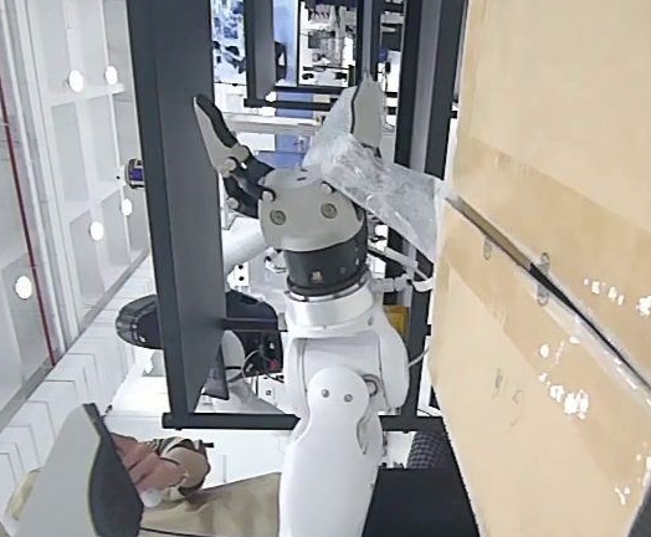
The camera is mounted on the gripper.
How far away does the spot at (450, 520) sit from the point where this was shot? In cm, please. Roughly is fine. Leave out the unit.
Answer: 90
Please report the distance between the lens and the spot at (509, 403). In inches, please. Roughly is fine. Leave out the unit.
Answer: 8
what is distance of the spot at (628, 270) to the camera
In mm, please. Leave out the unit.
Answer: 134
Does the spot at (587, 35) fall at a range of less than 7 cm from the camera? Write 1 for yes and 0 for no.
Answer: 0
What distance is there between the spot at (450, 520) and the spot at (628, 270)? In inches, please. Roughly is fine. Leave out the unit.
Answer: 34
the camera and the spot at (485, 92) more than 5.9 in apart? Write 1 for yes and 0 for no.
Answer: 1
